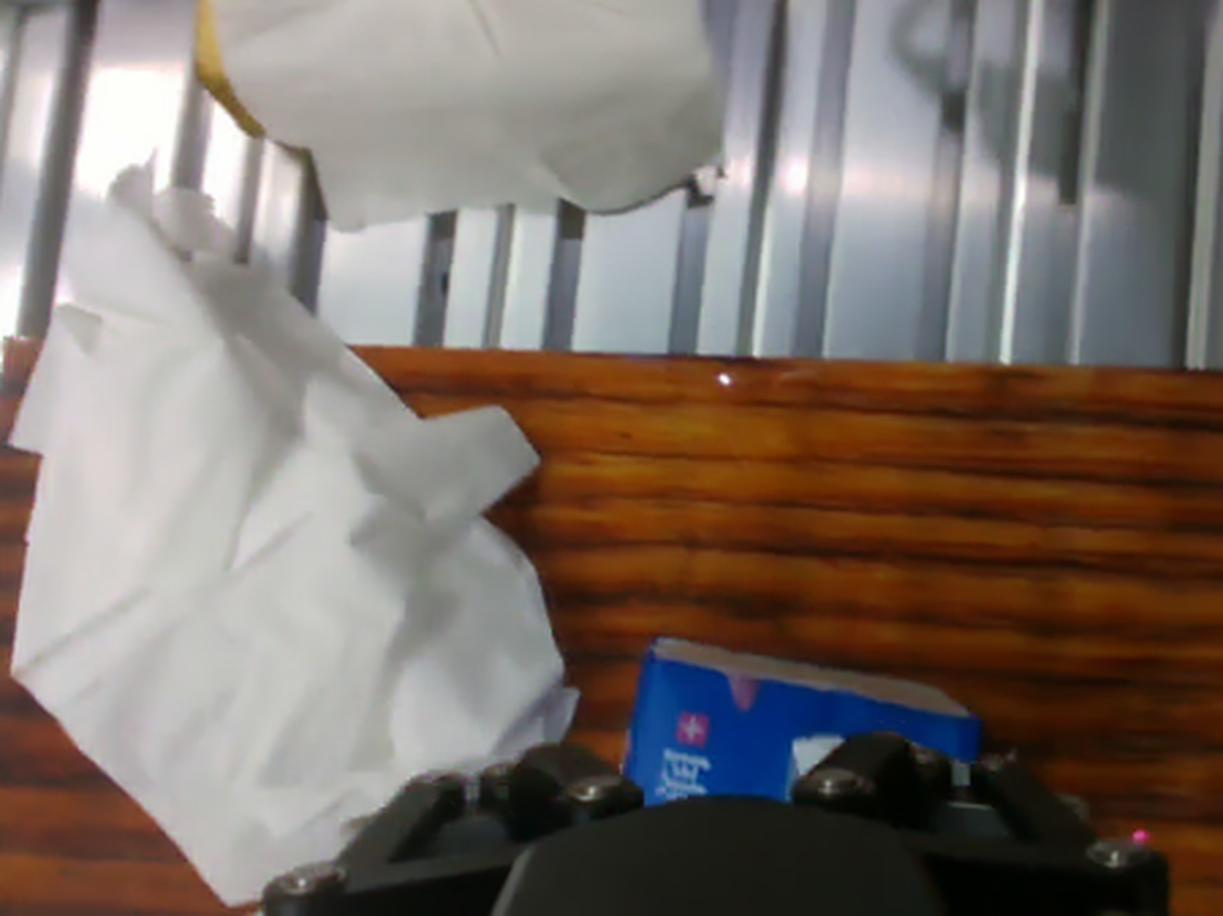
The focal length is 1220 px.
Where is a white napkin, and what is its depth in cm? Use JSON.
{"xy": [286, 645], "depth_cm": 35.4}
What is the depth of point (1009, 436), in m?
0.39
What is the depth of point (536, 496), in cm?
37.7
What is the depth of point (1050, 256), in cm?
39.3
